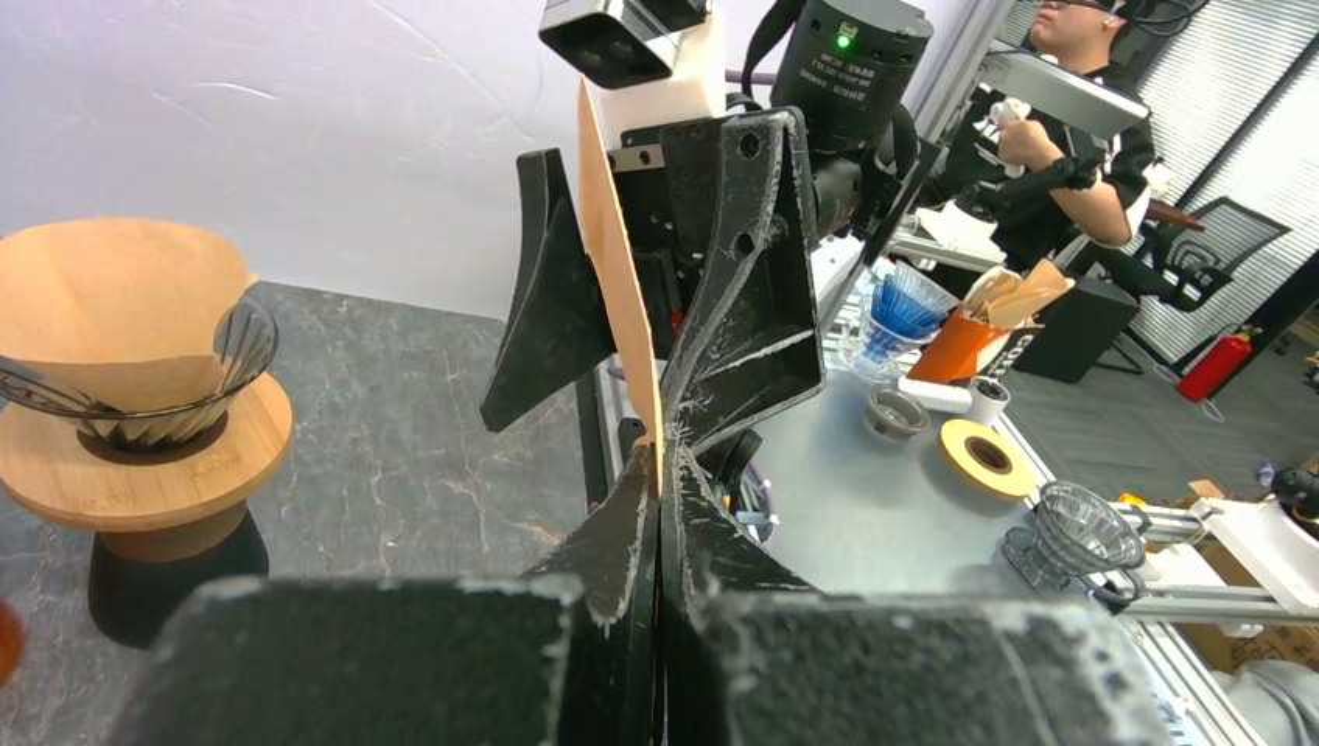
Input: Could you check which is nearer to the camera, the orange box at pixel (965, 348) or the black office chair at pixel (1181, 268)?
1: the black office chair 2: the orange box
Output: 2
